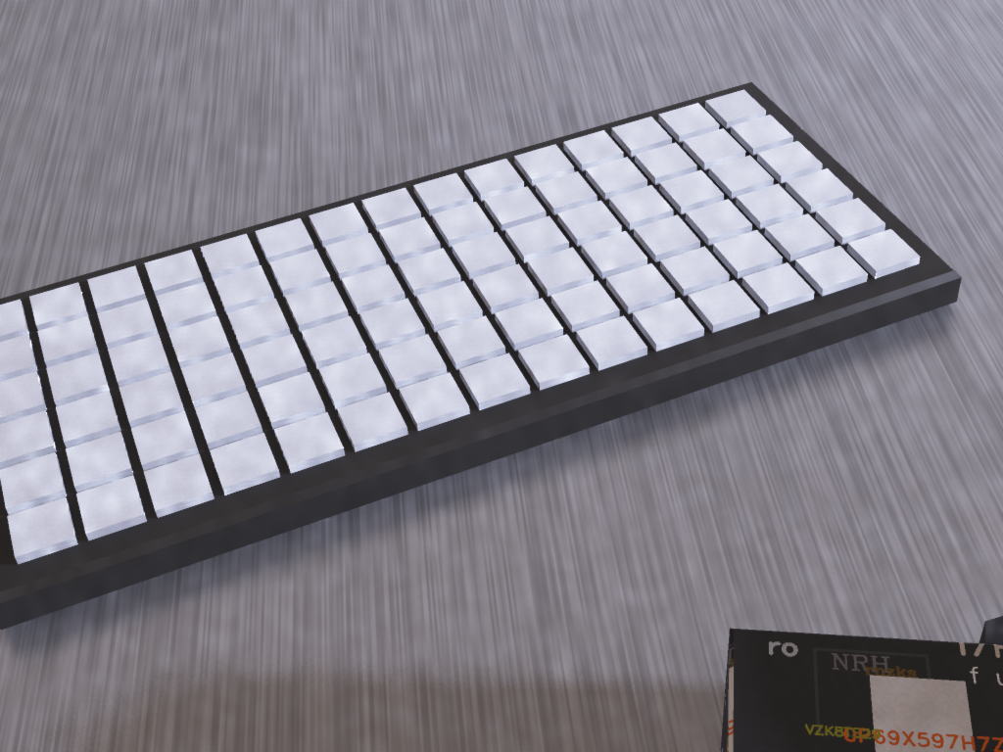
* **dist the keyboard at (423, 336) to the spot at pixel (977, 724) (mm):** 212
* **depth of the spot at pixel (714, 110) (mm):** 499
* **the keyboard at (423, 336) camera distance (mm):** 419
